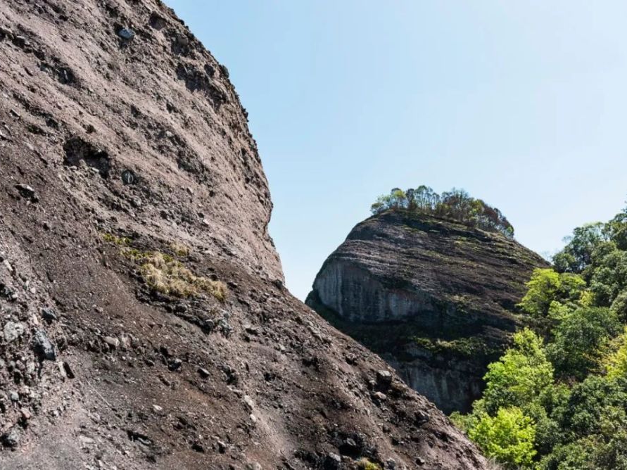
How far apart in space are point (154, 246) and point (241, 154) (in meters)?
13.4

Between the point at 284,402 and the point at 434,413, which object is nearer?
the point at 284,402

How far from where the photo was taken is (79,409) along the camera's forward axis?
33.3ft

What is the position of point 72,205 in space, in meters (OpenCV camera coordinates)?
(-6.43, -0.78, 14.82)

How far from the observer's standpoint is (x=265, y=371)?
51.1ft

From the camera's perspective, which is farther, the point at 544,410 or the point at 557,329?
the point at 557,329

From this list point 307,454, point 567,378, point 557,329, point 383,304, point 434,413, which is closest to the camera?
point 307,454

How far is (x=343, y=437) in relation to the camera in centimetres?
1459

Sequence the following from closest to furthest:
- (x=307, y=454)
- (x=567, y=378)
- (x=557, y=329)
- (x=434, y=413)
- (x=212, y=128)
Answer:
(x=307, y=454)
(x=434, y=413)
(x=212, y=128)
(x=567, y=378)
(x=557, y=329)

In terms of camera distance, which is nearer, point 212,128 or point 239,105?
point 212,128

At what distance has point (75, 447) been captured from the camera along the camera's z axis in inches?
366

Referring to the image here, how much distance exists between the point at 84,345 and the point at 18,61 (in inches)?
462

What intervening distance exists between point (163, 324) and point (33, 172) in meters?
5.14

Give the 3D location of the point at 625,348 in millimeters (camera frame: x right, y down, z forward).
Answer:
(21489, 7816, 37890)

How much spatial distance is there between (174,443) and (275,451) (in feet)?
9.66

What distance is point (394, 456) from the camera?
15.1m

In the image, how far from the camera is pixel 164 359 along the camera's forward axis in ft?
43.0

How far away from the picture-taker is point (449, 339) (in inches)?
2752

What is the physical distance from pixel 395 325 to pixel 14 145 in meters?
66.2

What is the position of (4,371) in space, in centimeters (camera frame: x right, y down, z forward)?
(-515, 227, 928)

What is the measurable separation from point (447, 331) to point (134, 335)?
208ft

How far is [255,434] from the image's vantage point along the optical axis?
12896 mm

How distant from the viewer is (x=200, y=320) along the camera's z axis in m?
15.2
